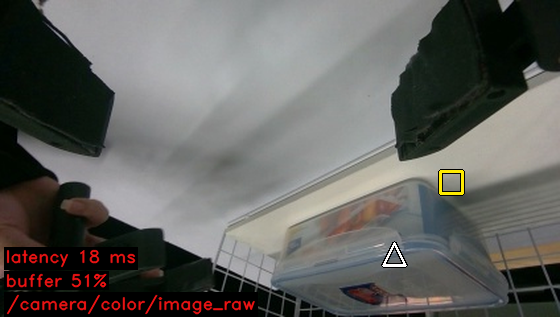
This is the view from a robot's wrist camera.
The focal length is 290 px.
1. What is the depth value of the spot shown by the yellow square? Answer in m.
0.240 m
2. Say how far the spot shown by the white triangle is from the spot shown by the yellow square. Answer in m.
0.083 m
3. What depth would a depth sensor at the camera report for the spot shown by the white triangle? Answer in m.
0.213 m
